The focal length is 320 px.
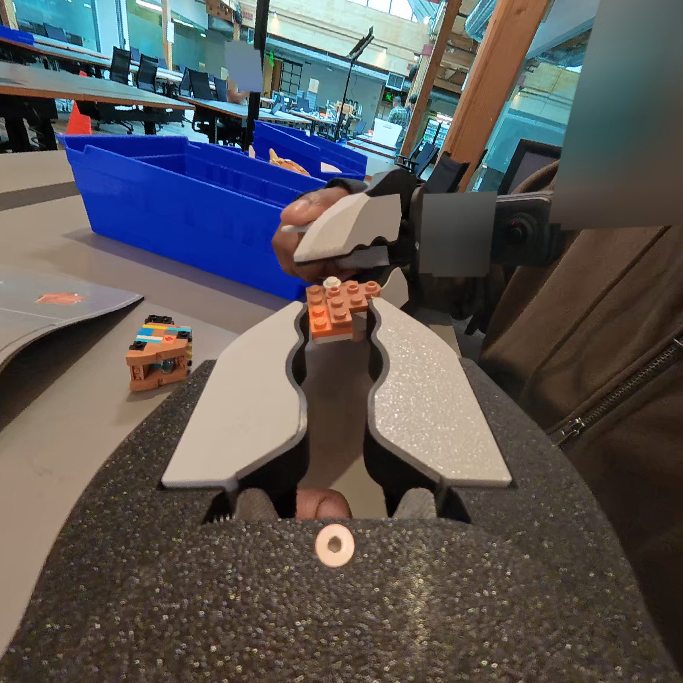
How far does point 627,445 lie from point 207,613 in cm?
24.8

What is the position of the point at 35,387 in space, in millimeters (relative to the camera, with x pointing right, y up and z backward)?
(-199, -29, -207)

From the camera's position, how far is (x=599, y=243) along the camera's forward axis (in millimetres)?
254

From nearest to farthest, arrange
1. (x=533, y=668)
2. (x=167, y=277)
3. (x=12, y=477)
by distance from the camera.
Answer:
1. (x=533, y=668)
2. (x=12, y=477)
3. (x=167, y=277)

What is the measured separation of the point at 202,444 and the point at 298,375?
1.54 inches

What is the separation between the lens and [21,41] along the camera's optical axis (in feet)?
11.046

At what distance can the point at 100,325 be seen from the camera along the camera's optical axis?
0.265 m

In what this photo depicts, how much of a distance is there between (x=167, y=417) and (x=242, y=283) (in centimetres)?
32.4

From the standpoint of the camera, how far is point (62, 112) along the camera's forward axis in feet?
11.706

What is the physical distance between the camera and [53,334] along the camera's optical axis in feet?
0.802

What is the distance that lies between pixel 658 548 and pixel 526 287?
231 millimetres

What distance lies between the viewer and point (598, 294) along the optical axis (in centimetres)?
24.5

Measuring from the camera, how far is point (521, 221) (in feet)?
0.646

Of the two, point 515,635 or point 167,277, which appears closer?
point 515,635

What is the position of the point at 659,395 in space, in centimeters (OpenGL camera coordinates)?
(18.6, -3.1, -19.2)

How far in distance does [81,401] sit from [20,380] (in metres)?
0.042

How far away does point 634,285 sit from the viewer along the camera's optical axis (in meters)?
0.224

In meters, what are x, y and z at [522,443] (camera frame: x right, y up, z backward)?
(0.039, -0.022, -0.071)

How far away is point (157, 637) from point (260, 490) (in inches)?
0.90

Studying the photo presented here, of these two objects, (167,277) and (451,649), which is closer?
(451,649)

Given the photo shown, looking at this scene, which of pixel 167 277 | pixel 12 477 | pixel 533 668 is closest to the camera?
pixel 533 668

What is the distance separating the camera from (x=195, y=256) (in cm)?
36.8

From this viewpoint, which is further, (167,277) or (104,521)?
(167,277)
